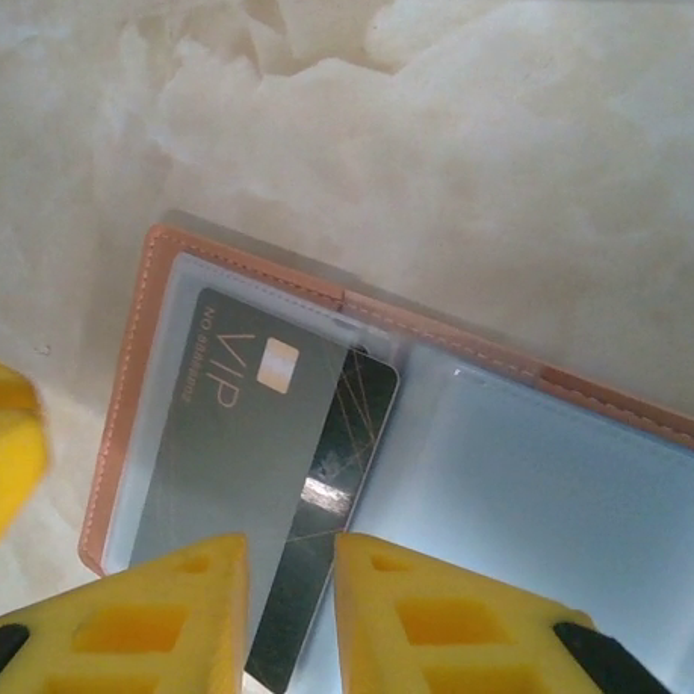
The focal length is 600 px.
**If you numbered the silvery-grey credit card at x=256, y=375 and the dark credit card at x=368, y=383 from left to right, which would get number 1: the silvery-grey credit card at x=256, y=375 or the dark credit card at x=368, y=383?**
the silvery-grey credit card

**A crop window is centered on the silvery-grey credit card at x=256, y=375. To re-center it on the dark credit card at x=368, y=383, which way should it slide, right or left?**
right

